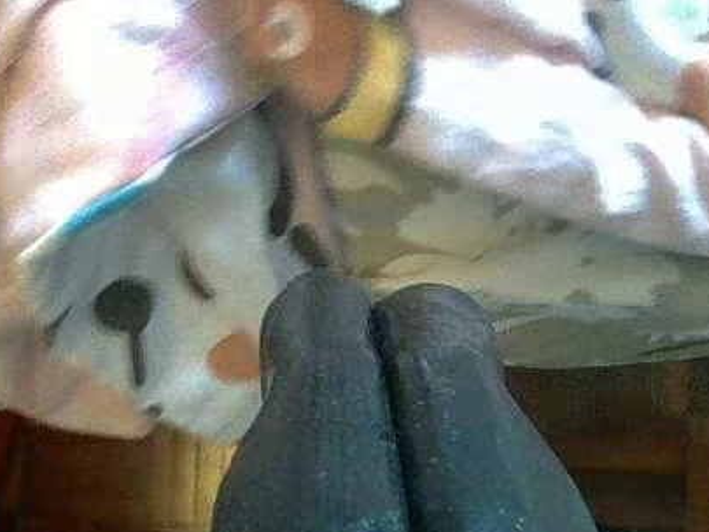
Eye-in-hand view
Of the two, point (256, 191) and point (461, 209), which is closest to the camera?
point (256, 191)

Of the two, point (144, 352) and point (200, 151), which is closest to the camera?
point (200, 151)

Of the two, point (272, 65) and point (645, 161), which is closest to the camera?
point (272, 65)

